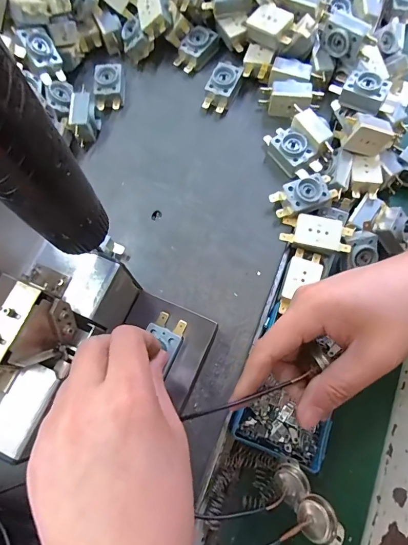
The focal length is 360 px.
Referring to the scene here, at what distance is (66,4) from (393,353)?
1.307 ft

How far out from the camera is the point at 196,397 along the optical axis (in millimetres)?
278

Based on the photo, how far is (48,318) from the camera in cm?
20.3

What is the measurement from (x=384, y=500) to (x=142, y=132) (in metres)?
0.385

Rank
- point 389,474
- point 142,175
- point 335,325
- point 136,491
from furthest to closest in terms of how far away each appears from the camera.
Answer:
point 142,175 > point 389,474 > point 335,325 > point 136,491

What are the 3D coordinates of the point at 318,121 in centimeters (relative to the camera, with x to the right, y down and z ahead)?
(10.3, -13.5, 31.9)

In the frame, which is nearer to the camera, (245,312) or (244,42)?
(245,312)

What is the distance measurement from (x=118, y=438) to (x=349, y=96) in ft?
1.090

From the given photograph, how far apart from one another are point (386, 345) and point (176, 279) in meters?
0.170

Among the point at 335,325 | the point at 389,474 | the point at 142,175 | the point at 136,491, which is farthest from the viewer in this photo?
the point at 142,175

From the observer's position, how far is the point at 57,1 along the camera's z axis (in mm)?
328

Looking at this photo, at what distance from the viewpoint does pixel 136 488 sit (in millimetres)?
153

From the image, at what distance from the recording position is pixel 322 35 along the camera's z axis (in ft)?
1.098

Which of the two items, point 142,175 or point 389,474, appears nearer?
point 389,474

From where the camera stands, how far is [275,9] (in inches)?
12.87

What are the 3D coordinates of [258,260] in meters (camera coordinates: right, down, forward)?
(0.048, -0.010, 0.310)

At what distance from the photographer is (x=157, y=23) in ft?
1.160

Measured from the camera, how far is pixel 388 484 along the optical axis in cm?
28.0

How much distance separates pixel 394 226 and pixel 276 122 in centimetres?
14.8

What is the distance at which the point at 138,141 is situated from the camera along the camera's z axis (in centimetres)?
35.4

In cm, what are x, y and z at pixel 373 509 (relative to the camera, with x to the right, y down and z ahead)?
(13.1, 18.3, 27.6)

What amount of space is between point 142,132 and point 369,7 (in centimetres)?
26.3

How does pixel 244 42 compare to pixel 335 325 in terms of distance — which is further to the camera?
pixel 244 42
